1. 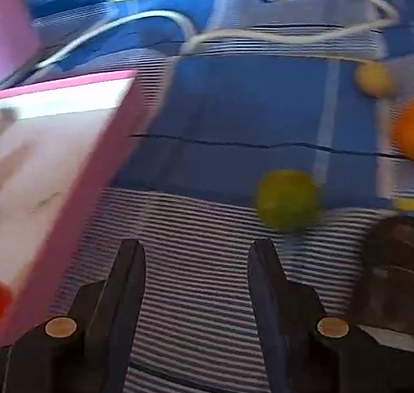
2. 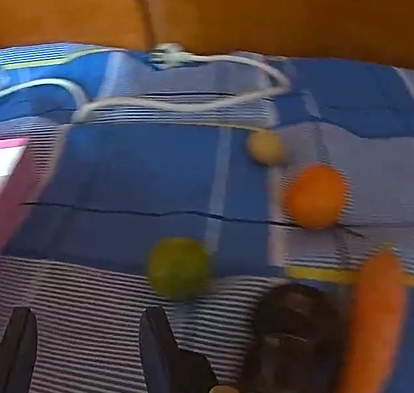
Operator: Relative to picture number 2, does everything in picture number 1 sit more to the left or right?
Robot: right
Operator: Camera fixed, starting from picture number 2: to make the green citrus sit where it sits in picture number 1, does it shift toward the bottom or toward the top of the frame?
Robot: toward the top
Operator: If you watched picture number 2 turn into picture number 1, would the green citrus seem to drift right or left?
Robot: right
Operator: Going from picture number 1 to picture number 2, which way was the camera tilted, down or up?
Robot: up
